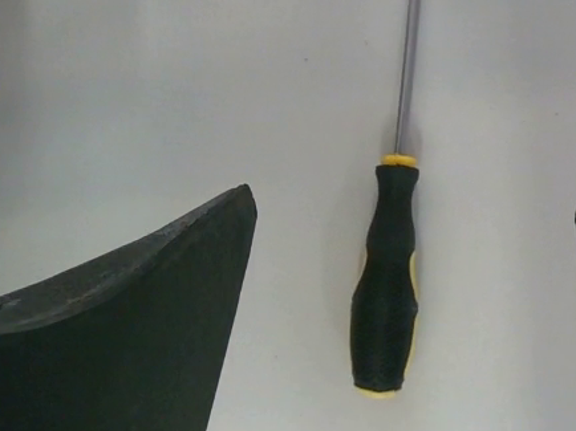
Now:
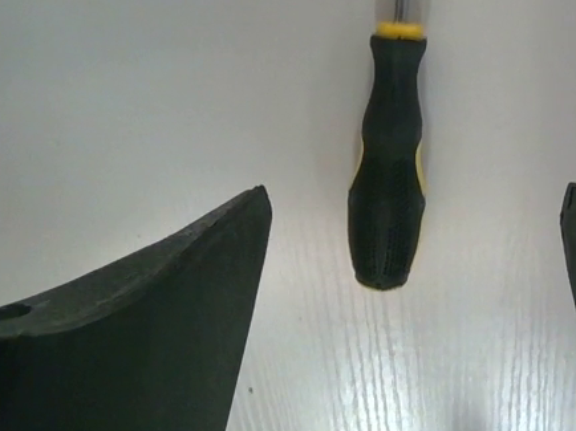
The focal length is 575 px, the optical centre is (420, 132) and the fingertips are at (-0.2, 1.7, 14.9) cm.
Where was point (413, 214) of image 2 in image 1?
[407, 314]
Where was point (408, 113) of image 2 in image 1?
[403, 225]
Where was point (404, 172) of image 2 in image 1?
[399, 274]
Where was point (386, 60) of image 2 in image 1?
[387, 181]
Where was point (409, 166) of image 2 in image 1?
[403, 269]
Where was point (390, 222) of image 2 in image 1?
[387, 317]
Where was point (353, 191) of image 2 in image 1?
[355, 297]
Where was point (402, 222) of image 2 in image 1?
[398, 319]
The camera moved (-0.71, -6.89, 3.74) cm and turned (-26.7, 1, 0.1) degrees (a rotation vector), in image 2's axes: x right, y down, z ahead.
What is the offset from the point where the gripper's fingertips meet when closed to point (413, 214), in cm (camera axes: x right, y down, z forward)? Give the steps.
Match in image 1: (407, 314)
Lens distortion: small
Without the rotation = (407, 314) rotated by (26.7, -1, -0.1) degrees = (397, 40)
Parallax in y = 40 - 214 = -174 px
Pixels from centre = 40 - 132 = -92 px
Depth = (focal length * move down - pixels from centre * move ahead) / parallax = (575 * (-6.89) - (-92) * 3.74) / (-174) = (-3961.75 - (-344.08)) / (-174) = -3617.67 / (-174) = 20.8 cm
Right of the camera = (x - centre x) * depth / focal length = (413 - 420) * 20.8 / 575 = -0.3 cm
Down from the camera = (y - centre y) * depth / focal length = (214 - 132) * 20.8 / 575 = 3.0 cm
From the fingertips = (right, down, depth) - fingertips = (-0.3, 3.0, 20.8) - (-0.2, 1.7, 14.9) = (-0.1, 1.3, 5.9) cm
Between the fingers? no
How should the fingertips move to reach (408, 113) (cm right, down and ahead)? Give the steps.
Match in image 1: (403, 225)
Lens distortion: small
Without the rotation = (403, 225) rotated by (26.7, -1, -0.1) degrees = (392, -49)
Parallax in y = -49 - 113 = -162 px
Pixels from centre = -49 - 132 = -181 px
Depth = (focal length * move down - pixels from centre * move ahead) / parallax = (575 * (-6.89) - (-181) * 3.74) / (-162) = (-3961.75 - (-676.94)) / (-162) = -3284.81 / (-162) = 20.3 cm
Right of the camera = (x - centre x) * depth / focal length = (408 - 420) * 20.3 / 575 = -0.4 cm
Down from the camera = (y - centre y) * depth / focal length = (113 - 132) * 20.3 / 575 = -0.7 cm
From the fingertips = (right, down, depth) - fingertips = (-0.4, -0.7, 20.3) - (-0.2, 1.7, 14.9) = (-0.2, -2.4, 5.4) cm
Between the fingers? no
